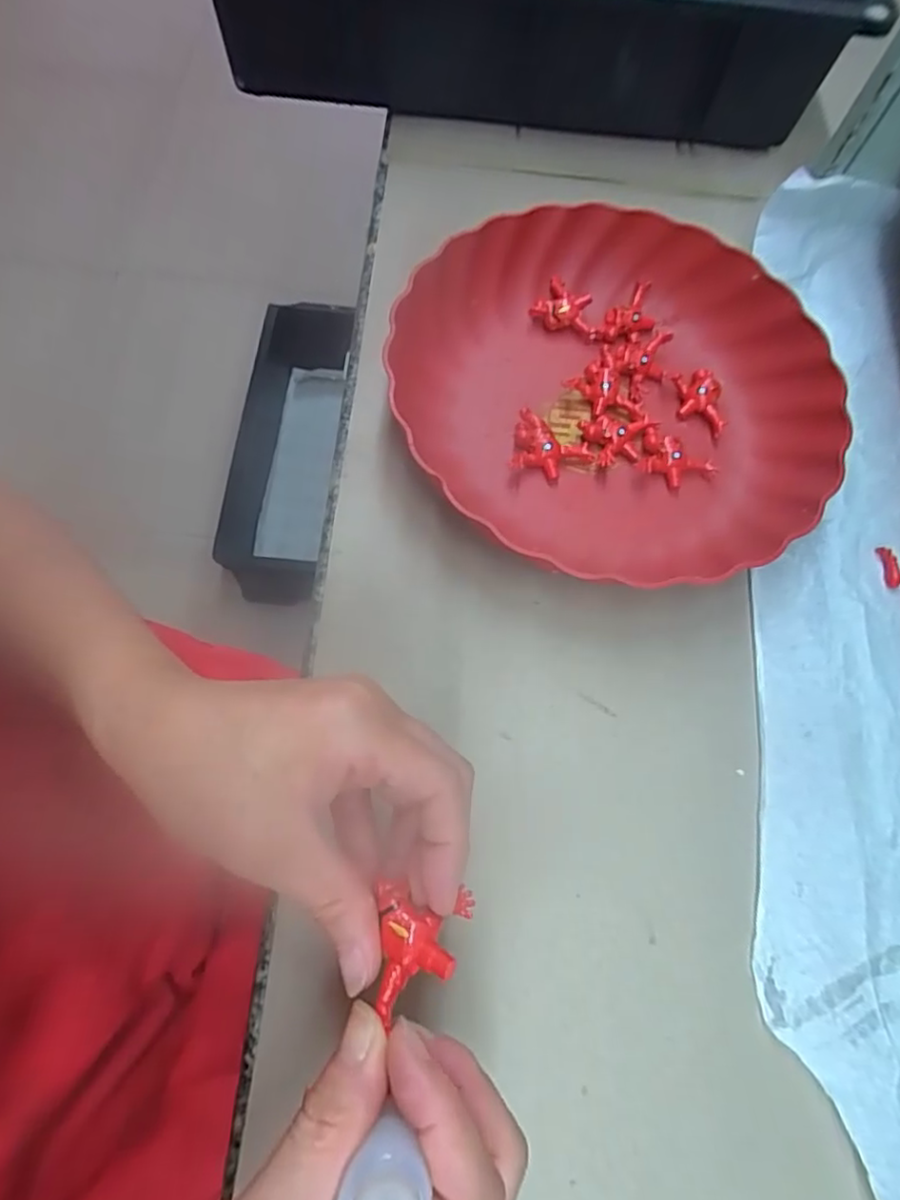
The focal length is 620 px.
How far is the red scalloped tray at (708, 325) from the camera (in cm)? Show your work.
Endpoints: (387, 392), (847, 392)
Actual size ~ 26.3 cm
Size in pixels = 847 - 387 = 460 px
Depth = focal length * actual size / size in pixels = 620 * 26.3 / 460 = 35.4 cm
